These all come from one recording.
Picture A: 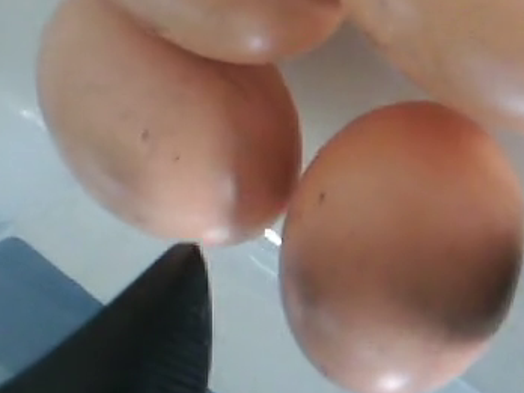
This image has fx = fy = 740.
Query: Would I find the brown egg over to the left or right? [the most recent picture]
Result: Right
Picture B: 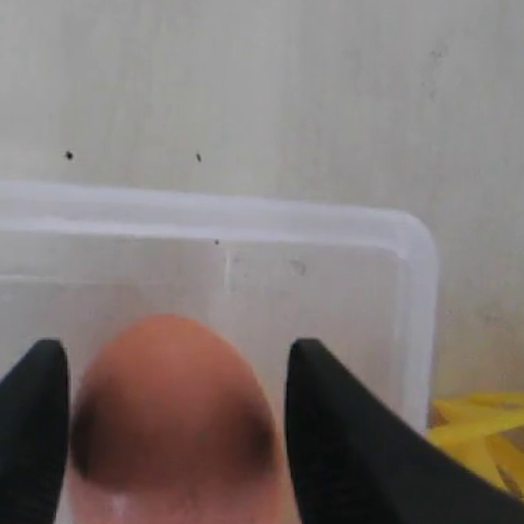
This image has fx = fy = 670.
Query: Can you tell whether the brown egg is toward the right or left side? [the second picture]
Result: Left
